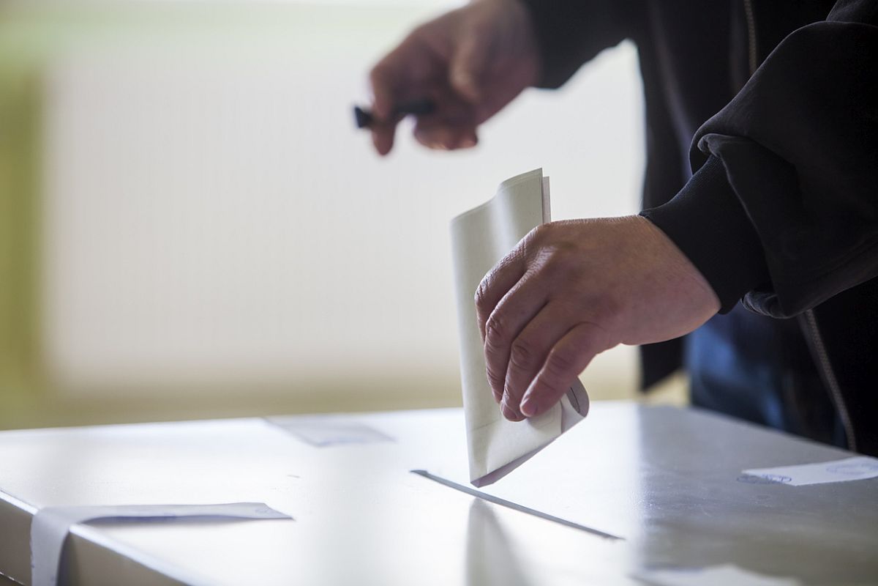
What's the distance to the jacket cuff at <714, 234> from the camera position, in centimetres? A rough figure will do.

about 84 cm

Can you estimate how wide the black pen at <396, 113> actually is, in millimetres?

about 10 mm

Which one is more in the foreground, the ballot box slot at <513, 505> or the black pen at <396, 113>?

the ballot box slot

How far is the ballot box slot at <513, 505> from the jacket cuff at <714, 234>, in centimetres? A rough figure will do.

about 20 cm

